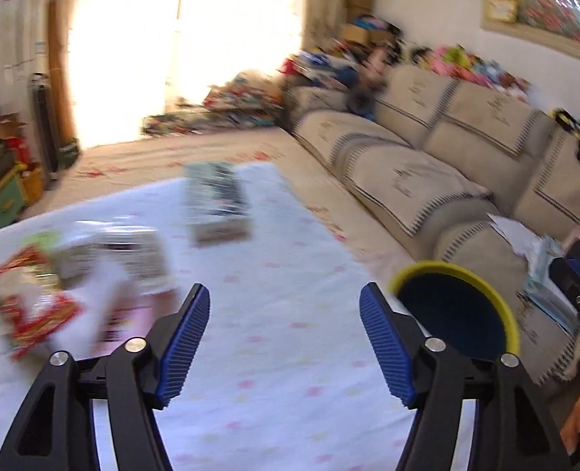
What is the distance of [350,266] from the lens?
0.314m

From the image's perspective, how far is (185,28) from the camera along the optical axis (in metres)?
1.872

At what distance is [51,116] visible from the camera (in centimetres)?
145.7

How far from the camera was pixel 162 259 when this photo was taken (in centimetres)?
22.9

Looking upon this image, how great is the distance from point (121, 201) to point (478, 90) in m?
1.807

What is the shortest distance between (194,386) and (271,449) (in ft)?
0.256

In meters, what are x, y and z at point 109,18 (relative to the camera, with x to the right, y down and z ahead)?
(-1.590, -1.903, 1.496)

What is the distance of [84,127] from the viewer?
1991mm

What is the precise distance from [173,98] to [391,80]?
1960 millimetres

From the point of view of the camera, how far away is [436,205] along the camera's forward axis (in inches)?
38.97

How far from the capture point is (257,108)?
7.576 feet

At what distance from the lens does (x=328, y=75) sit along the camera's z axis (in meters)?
1.994

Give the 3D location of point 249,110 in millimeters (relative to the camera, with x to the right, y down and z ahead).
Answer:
(-356, -1114, 2297)

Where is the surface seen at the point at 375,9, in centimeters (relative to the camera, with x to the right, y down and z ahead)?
(89.8, -226.3, 203.6)

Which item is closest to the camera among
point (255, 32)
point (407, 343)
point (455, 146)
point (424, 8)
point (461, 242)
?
point (407, 343)

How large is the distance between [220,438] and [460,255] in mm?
932

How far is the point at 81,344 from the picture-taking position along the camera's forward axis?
14.9 cm

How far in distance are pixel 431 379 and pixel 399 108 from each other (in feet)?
6.807

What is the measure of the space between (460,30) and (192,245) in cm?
223.3

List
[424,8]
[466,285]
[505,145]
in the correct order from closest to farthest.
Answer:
1. [466,285]
2. [505,145]
3. [424,8]

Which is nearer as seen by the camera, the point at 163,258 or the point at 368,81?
the point at 163,258

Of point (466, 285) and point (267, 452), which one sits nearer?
point (267, 452)

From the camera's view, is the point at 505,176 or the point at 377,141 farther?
the point at 377,141
